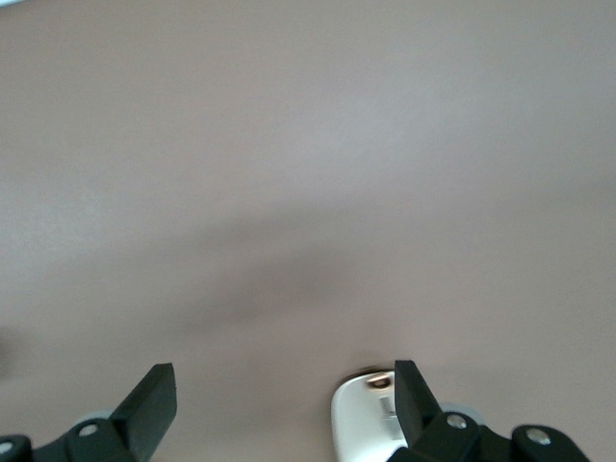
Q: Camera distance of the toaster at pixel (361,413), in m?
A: 0.470 meters
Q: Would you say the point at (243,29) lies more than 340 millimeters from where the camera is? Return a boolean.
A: true
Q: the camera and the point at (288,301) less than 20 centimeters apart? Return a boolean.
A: false
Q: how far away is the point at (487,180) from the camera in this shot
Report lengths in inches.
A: 19.7 inches
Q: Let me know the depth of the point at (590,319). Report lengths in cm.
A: 52.8 centimeters
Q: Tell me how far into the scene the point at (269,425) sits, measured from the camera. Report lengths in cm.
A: 57.2 centimeters
